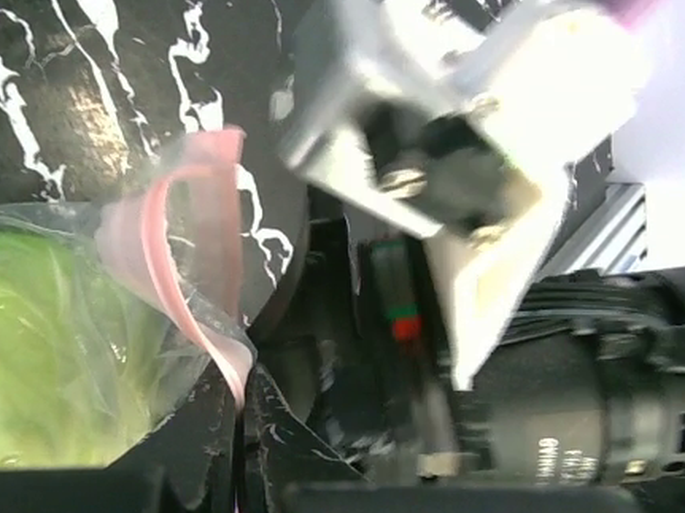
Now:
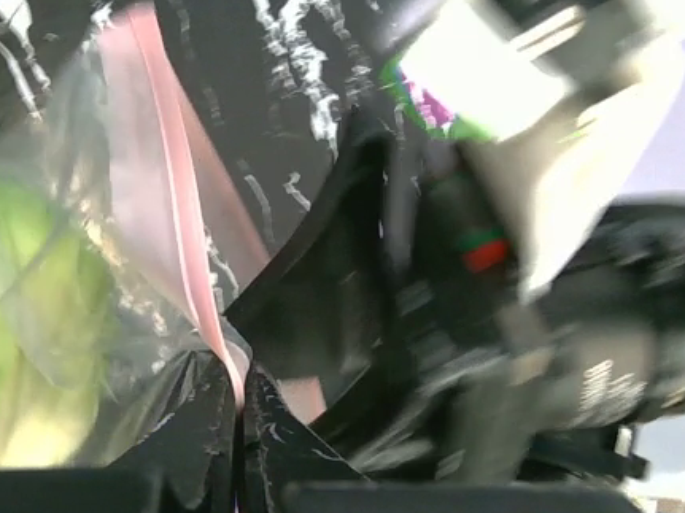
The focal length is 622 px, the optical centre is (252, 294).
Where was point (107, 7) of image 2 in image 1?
[198, 10]
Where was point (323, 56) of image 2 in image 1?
hidden
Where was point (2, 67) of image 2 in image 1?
[84, 77]
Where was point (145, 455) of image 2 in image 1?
on the gripper
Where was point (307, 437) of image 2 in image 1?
on the gripper
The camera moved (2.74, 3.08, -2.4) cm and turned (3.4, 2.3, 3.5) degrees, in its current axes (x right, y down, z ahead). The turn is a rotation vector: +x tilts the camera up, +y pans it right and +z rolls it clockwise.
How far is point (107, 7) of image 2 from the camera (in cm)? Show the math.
Match in image 1: (198, 10)
Lens distortion: small
Without the rotation = (198, 10) rotated by (-3.4, -2.3, -3.5) degrees = (159, 57)
Parallax in x = 159 - 107 = 52 px
Pixels from centre = 159 - 252 = -93 px
Depth = (focal length × move right - pixels from centre × move ahead) / parallax = (622 × 2.74 - (-93) × (-2.4)) / 52 = (1704.28 - 223.2) / 52 = 1481.08 / 52 = 28.5 cm
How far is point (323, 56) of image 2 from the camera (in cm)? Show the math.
Match in image 1: hidden, so can't triangulate
Depth by eye ≈ 38.3 cm
